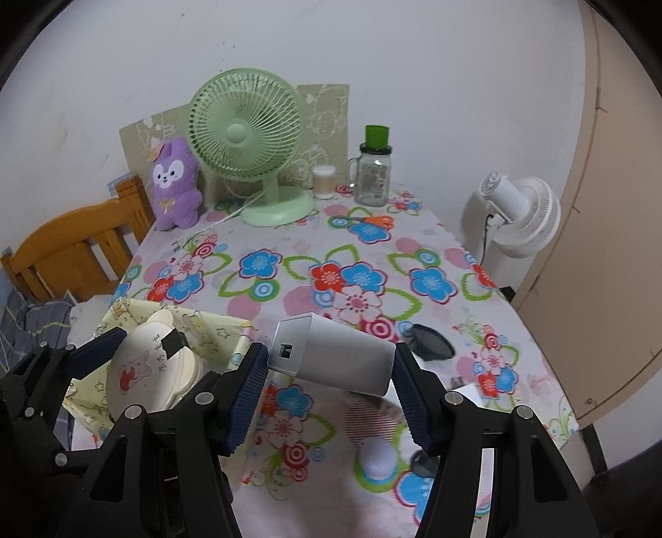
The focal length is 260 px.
From the camera, how far is the spot at x=518, y=325 in cm? 32 cm
Ranking the floral table @ x=289, y=265 and the tilted white charger block @ x=331, y=358 by distance from the camera, which comes out farther? The floral table
Is the spot at x=332, y=364 set back farther from the camera than the spot at x=269, y=469? No
Check whether the distance from the camera to the spot at x=259, y=455 exceeds 12 cm. Yes
What's the camera's distance to the spot at x=545, y=295 in cm? 99 cm
What's the range from the camera to the spot at x=264, y=93 in cm? 31 cm
I'm wondering how far the floral table @ x=289, y=265 is from the tilted white charger block @ x=331, y=358. Give it in cm. 34 cm
